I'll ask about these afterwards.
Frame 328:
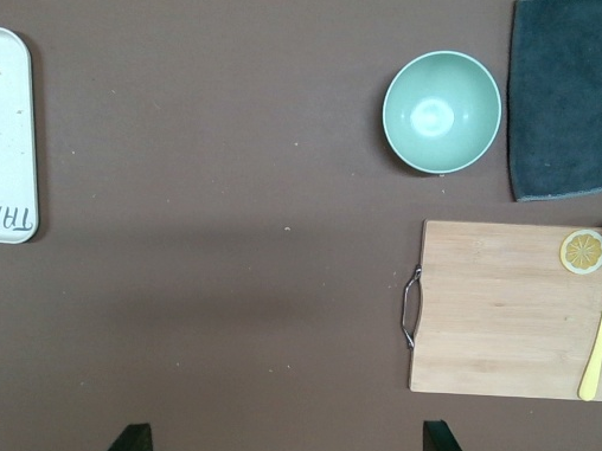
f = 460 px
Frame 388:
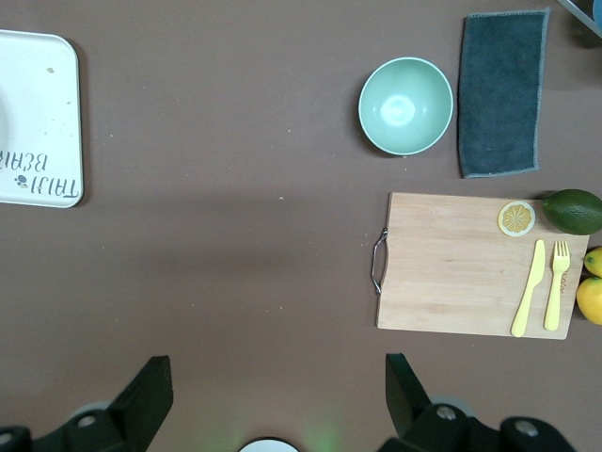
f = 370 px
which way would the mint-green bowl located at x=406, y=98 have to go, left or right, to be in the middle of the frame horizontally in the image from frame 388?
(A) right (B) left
B
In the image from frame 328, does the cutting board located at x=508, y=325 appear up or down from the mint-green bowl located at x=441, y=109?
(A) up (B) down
B
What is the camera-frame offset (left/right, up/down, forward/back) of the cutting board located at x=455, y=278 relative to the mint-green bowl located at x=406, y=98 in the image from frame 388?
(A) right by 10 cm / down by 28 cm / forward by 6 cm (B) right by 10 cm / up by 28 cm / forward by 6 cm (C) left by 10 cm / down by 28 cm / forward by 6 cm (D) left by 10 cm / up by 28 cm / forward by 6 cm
A
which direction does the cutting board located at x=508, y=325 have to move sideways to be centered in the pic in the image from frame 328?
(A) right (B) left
B
